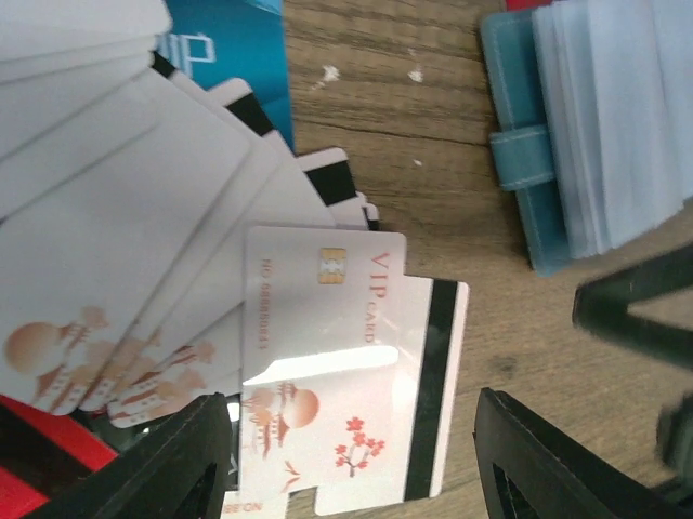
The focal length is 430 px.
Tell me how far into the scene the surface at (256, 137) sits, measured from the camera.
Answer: It's 123 mm away.
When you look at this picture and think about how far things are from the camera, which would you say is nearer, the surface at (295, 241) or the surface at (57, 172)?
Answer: The surface at (57, 172), it seems.
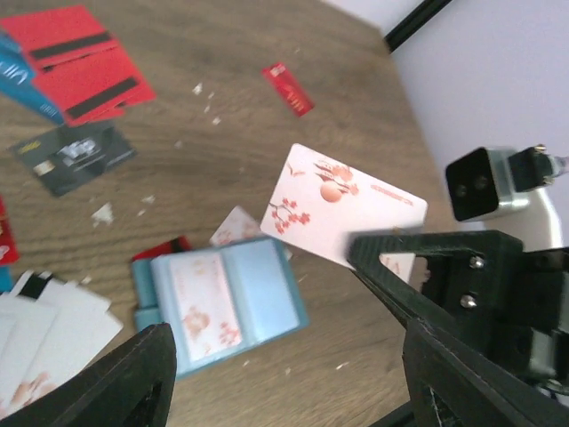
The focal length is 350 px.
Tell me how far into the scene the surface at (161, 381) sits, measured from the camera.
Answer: It's 89 mm away.
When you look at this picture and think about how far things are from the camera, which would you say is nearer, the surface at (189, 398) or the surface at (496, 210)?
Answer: The surface at (496, 210), it seems.
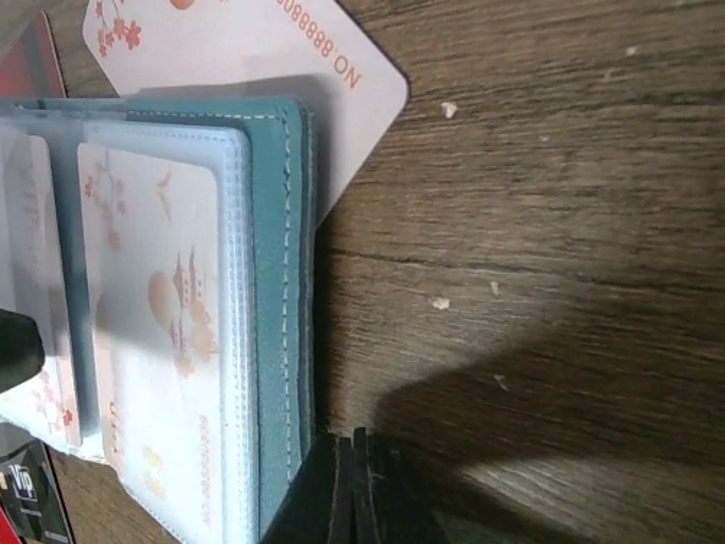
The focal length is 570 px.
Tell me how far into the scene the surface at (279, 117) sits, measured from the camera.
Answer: It's 87 mm away.
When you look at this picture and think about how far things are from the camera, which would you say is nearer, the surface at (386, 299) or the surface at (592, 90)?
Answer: The surface at (592, 90), it seems.
